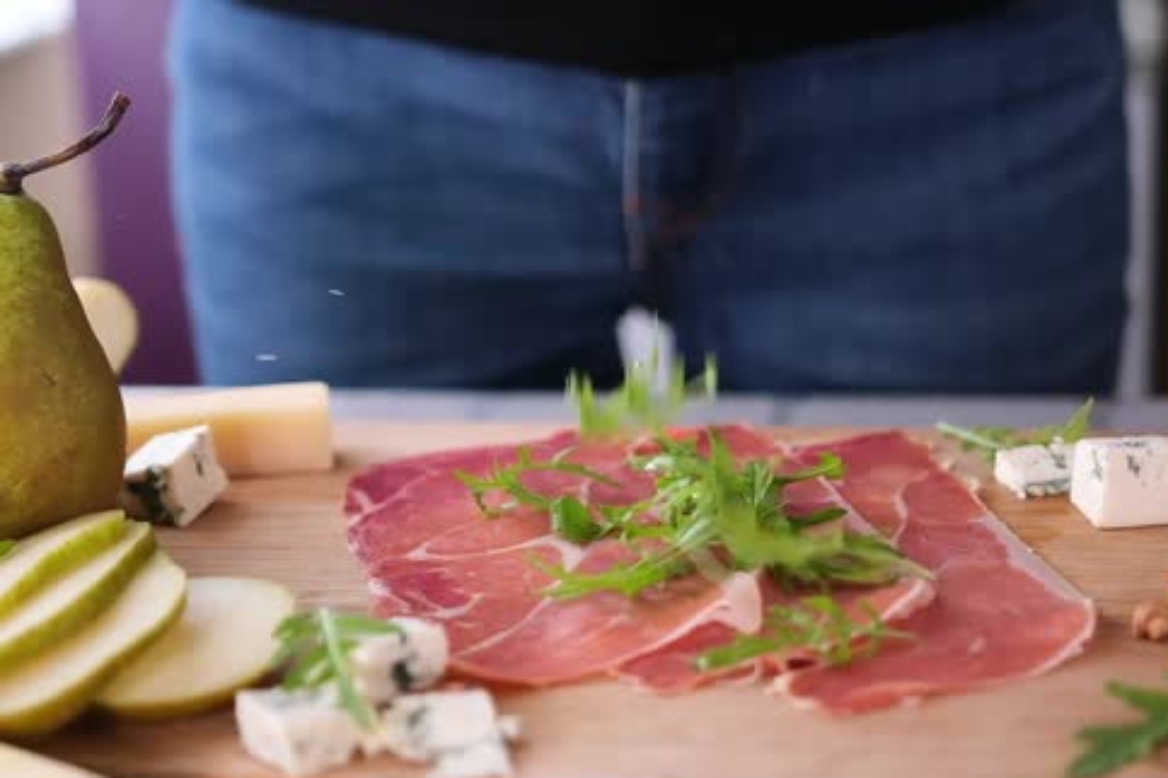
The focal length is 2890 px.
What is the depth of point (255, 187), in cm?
123.5
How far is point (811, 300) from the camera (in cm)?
122.5
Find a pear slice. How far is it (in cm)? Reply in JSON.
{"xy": [204, 651], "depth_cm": 81.3}
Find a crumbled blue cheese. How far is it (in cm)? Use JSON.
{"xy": [450, 735], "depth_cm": 77.0}
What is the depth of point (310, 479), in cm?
100.1
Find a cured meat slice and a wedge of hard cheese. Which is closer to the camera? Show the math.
Cured meat slice: at (506, 559), depth ≈ 89.5 cm
Wedge of hard cheese: at (245, 426), depth ≈ 100.5 cm
Comparison: 89.5 < 100.5
Closer to the camera: cured meat slice
